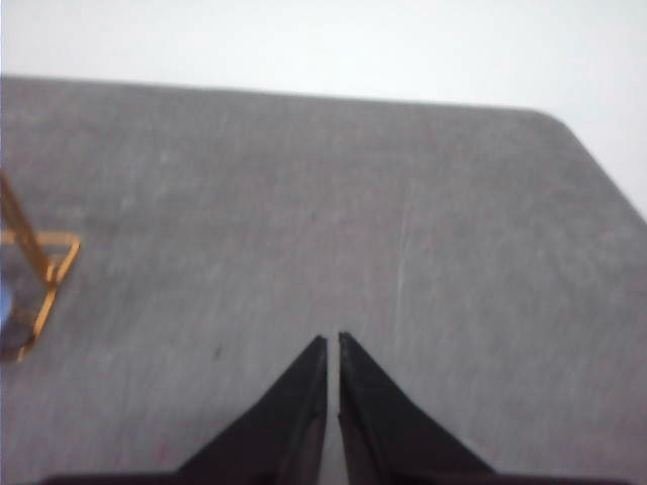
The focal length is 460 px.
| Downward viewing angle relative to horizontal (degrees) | 42 |
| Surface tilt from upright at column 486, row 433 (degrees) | 90 |
